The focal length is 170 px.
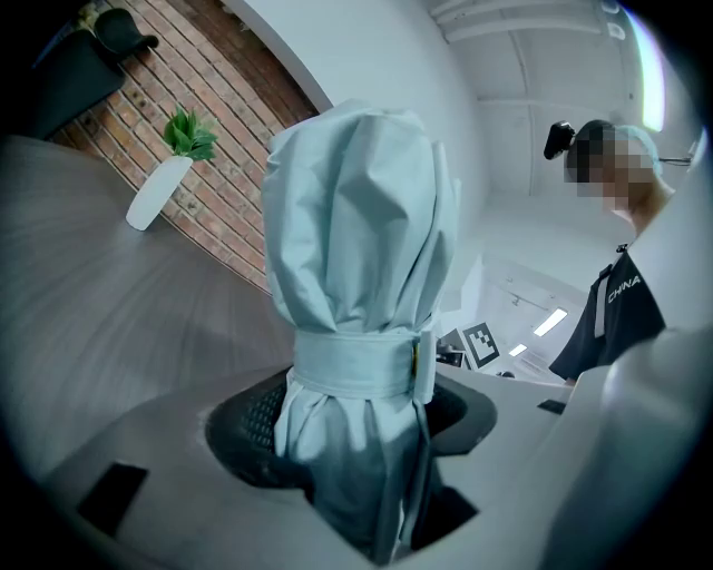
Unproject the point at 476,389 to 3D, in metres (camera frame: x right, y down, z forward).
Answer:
(0.055, 0.049, 0.060)

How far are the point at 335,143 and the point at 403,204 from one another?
0.052 metres

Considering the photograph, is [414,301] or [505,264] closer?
[414,301]

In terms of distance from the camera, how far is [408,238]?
73 millimetres

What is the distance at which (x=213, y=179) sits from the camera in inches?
16.29

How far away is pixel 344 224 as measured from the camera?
0.079m

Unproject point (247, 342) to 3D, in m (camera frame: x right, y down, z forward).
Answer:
(-0.234, 0.129, 0.314)

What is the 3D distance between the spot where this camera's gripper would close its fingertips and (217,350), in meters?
0.275

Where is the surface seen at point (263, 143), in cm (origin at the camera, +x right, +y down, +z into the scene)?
(-33.7, -50.7, 45.8)

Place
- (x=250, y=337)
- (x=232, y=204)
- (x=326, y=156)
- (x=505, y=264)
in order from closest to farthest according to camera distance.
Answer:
1. (x=326, y=156)
2. (x=250, y=337)
3. (x=232, y=204)
4. (x=505, y=264)

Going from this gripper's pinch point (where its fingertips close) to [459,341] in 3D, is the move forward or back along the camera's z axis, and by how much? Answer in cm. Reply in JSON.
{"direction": "forward", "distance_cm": 7.5}

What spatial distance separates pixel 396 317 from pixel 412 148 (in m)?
0.086

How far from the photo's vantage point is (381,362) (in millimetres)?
76

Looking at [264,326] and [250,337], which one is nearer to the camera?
[250,337]

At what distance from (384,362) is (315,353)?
0.035 m

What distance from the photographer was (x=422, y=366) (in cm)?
7.0

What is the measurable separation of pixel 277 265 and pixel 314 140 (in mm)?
71

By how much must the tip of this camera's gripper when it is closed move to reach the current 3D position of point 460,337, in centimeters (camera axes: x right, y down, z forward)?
(12.1, 1.6, 7.4)

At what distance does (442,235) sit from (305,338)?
90mm

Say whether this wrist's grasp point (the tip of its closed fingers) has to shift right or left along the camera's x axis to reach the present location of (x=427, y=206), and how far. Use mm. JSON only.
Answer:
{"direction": "right", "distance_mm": 27}

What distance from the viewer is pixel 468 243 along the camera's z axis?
1.449 m

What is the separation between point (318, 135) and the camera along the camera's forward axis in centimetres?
7.3

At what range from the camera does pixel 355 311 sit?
83mm

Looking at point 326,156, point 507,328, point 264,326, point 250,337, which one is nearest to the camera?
point 326,156

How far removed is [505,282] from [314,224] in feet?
11.840

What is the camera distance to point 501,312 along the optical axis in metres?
3.086
